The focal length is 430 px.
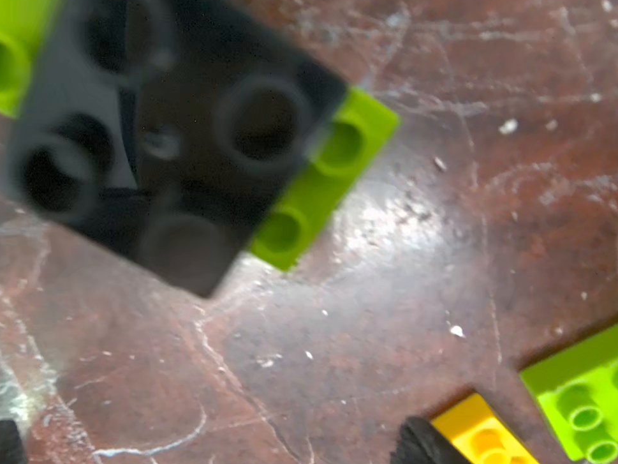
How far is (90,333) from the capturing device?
123 millimetres

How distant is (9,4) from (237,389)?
0.397 ft

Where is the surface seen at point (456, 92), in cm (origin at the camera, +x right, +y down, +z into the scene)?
(3.4, -3.2, 11.3)

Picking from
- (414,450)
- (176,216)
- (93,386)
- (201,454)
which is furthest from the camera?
(201,454)

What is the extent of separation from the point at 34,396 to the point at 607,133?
0.584 ft

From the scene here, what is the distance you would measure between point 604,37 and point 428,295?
71mm

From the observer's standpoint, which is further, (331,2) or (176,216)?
(331,2)

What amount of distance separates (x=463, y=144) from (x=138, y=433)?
13.1 cm

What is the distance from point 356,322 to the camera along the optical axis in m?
0.14

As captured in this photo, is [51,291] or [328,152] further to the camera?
[51,291]

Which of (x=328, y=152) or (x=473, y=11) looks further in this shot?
(x=473, y=11)

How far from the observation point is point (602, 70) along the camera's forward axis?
0.12m

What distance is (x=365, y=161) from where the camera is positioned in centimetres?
7.2

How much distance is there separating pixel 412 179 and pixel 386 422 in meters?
0.08

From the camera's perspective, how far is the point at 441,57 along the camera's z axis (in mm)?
108

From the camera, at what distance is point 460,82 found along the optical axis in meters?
0.11

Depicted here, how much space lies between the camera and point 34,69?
0.04 m

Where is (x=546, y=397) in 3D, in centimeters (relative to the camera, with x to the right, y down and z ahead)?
(6.7, 4.5, 15.2)

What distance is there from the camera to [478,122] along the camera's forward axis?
11.7cm

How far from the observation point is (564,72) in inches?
4.57

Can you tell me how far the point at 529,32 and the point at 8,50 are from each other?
109 mm

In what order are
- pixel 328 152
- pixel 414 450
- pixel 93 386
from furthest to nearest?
pixel 93 386
pixel 414 450
pixel 328 152

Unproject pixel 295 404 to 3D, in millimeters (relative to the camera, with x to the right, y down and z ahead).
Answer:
(-6, 53, 149)
